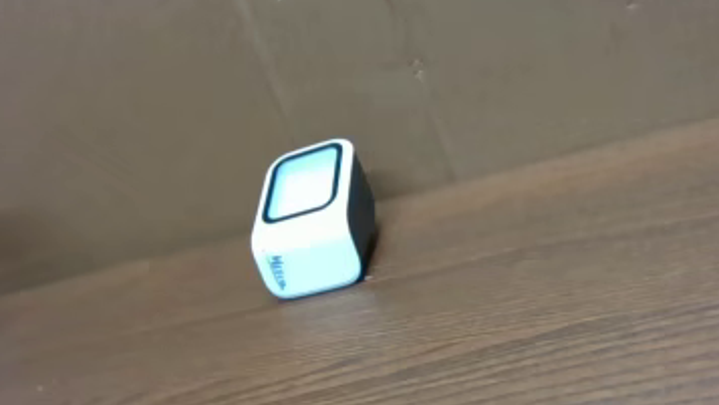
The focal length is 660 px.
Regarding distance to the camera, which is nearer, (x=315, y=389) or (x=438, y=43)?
(x=315, y=389)

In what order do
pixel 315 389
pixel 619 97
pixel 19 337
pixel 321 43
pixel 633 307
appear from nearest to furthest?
pixel 633 307
pixel 315 389
pixel 619 97
pixel 321 43
pixel 19 337

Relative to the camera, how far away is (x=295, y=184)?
57.6 centimetres

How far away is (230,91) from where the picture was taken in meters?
0.676

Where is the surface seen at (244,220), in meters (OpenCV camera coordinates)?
(-0.129, 0.021, 0.750)

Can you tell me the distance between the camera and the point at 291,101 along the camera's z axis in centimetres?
66.3

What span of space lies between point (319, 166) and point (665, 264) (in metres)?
0.298

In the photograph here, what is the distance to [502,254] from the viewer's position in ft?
1.603

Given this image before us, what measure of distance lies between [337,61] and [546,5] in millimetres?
199

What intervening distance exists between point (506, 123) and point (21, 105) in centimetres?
54.3

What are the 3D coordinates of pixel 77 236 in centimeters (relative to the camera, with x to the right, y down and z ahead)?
(-35.1, 4.3, 83.8)

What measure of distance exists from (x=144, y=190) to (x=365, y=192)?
1.027 feet

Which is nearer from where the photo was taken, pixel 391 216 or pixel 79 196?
pixel 391 216

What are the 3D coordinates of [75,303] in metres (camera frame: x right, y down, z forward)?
(-0.322, 0.115, 0.761)

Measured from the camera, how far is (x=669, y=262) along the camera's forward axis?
0.401m

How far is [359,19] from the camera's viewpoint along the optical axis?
0.601m

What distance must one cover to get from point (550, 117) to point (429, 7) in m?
0.148

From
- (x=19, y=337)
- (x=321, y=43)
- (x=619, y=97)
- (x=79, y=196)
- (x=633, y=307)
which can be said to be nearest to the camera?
(x=633, y=307)

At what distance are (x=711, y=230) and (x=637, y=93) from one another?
18.8 centimetres

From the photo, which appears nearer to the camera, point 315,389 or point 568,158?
point 315,389

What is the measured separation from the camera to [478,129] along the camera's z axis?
0.620 meters

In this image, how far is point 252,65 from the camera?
0.655 meters

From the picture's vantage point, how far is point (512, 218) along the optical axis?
53.4cm
